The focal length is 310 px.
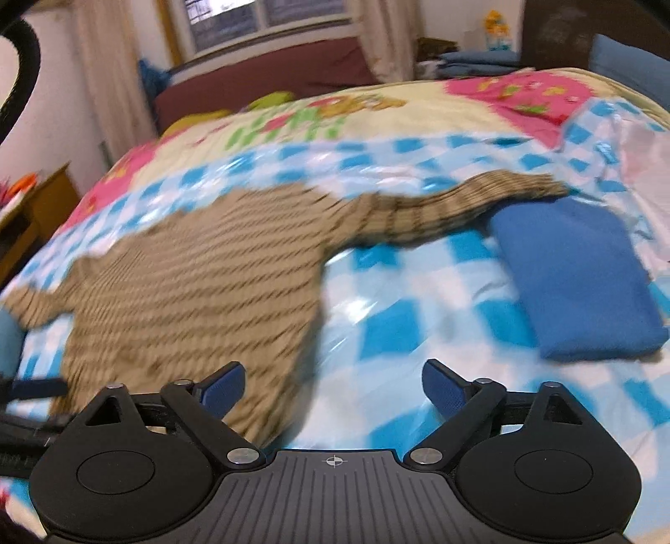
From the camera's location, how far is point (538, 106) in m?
0.522

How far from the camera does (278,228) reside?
35.8 centimetres

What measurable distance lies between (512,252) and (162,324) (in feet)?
1.167

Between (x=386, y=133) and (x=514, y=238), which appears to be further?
(x=386, y=133)

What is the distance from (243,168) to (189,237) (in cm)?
20.0

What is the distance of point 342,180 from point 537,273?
0.970ft

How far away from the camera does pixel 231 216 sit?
16.18 inches

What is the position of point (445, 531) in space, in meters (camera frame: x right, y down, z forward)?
(0.017, 0.038, 0.036)

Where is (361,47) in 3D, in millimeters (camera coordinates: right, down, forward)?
(154, -1521, 1533)

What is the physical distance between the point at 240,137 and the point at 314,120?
0.217 metres

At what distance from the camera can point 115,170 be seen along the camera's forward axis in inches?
34.54

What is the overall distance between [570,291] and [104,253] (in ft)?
2.067

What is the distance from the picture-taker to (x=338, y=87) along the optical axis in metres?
1.677

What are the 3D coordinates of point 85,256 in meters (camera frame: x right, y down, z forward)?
(-0.408, -0.053, 0.385)

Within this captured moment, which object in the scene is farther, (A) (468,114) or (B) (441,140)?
(A) (468,114)

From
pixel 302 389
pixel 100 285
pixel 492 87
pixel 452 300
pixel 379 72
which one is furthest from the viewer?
pixel 379 72

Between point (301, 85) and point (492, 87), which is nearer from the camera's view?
point (492, 87)

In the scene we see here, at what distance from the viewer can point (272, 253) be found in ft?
1.075

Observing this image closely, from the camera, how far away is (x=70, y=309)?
0.325 metres

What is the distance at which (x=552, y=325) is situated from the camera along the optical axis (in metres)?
0.195

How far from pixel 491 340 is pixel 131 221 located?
2.013 feet

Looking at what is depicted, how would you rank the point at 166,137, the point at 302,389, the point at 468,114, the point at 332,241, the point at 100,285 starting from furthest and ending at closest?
the point at 166,137, the point at 468,114, the point at 100,285, the point at 332,241, the point at 302,389

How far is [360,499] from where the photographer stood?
0.045 metres
